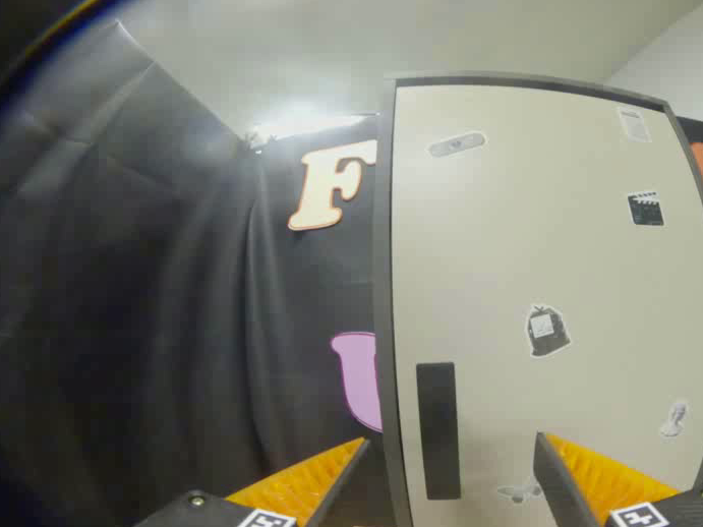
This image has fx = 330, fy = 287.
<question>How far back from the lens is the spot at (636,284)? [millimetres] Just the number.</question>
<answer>230</answer>
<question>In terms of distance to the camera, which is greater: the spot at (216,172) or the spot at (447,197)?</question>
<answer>spot at (216,172)</answer>
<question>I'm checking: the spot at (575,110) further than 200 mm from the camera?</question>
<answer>yes</answer>
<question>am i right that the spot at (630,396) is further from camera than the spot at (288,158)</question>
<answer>no</answer>
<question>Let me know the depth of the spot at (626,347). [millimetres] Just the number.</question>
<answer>220</answer>
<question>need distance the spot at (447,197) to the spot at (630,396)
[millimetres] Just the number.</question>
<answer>288</answer>
